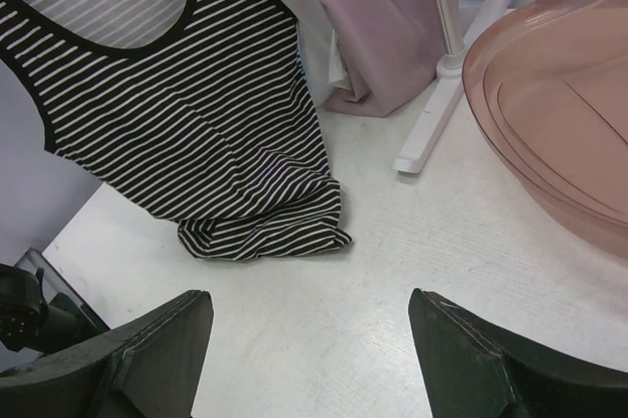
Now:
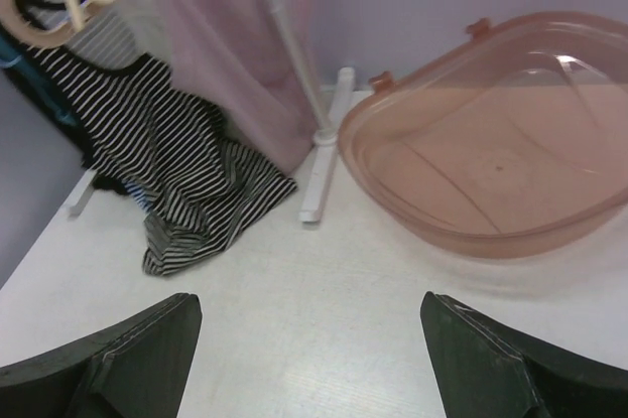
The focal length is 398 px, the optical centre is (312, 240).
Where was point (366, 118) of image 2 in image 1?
[515, 37]
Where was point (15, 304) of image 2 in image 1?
[102, 209]
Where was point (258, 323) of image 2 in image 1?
[315, 285]
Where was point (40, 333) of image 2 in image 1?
[114, 242]
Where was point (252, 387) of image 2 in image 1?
[290, 357]
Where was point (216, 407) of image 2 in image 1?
[247, 367]
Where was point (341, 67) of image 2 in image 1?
out of view
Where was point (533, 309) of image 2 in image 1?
out of view
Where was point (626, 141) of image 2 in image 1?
out of view
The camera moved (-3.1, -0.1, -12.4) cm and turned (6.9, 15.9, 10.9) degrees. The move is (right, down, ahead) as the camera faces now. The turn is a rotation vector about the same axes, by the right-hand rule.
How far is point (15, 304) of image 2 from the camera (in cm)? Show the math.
Same point in image 1: (102, 209)
Lens distortion: small
Corrected for the turn = (102, 209) rotated by (-6.9, -15.9, -10.9) degrees = (-67, 317)
Shift in x = -67 − 15 = -82 px
Pixels from centre = -67 − 312 = -379 px
Depth = (focal length × move right − pixels from centre × move ahead) / shift = (398 × (-3.1) − (-379) × (-12.4)) / (-82) = (-1233.8 − 4699.6) / (-82) = -5933.4 / (-82) = 72.4 cm
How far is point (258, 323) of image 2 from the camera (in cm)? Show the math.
Same point in image 1: (315, 285)
Lens distortion: small
Corrected for the turn = (315, 285) rotated by (-6.9, -15.9, -10.9) degrees = (215, 346)
Shift in x = 215 − 258 = -43 px
Pixels from centre = 215 − 312 = -97 px
Depth = (focal length × move right − pixels from centre × move ahead) / shift = (398 × (-3.1) − (-97) × (-12.4)) / (-43) = (-1233.8 − 1202.8) / (-43) = -2436.6 / (-43) = 56.7 cm
